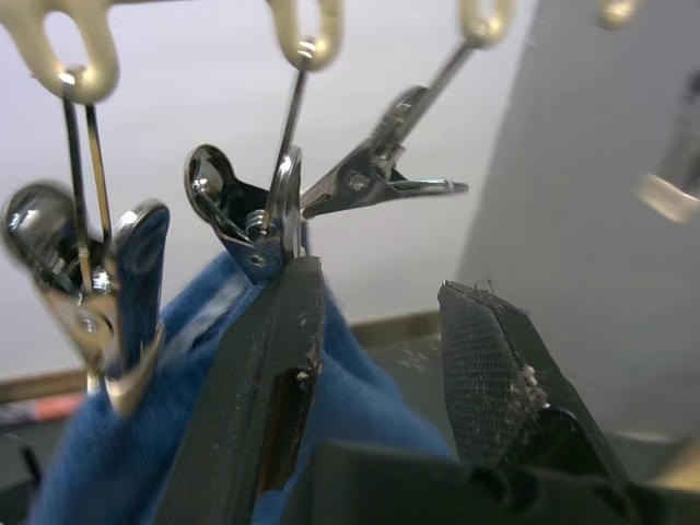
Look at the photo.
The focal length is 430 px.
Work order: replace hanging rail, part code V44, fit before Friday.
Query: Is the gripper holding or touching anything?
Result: Its left jaw is up against the blue cloth, but the jaws are open and not clamped on anything.
Query: Say how far the metal clips located at <268, 218> is from the spot at pixel <543, 422>.
Result: 65 mm
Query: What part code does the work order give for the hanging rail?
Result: V44
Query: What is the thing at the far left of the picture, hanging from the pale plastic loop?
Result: It is a shiny metal clip.
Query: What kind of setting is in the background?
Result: Indoors, with plain white and grey walls
